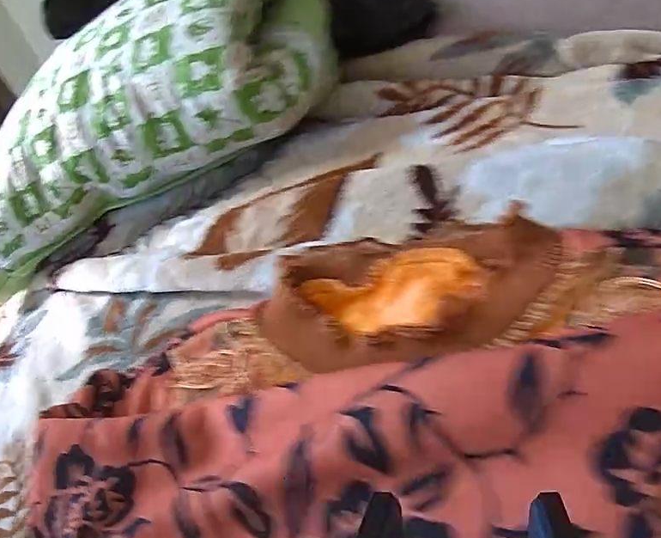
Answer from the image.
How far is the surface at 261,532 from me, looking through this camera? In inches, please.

7.3 inches, roughly.

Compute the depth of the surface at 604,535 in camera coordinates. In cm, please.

12.6 centimeters or so.

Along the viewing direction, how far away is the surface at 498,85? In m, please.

Roughly 0.382 meters.

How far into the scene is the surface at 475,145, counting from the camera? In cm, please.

33.7 centimeters, roughly.

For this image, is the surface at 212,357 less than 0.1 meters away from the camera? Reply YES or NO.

NO

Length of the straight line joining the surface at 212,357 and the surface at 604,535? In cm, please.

~22.1 centimeters

